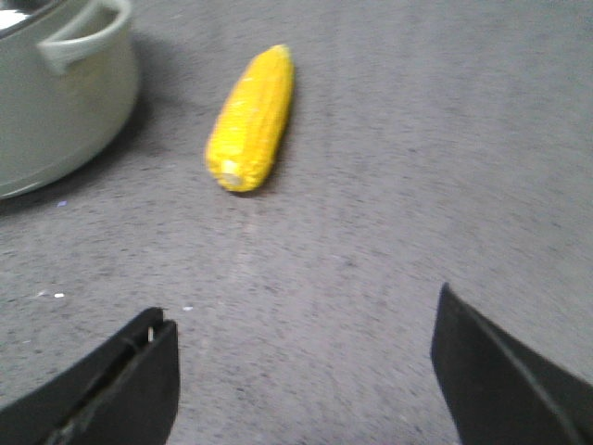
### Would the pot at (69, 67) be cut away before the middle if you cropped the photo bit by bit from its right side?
no

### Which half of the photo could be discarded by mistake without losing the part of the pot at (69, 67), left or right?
right

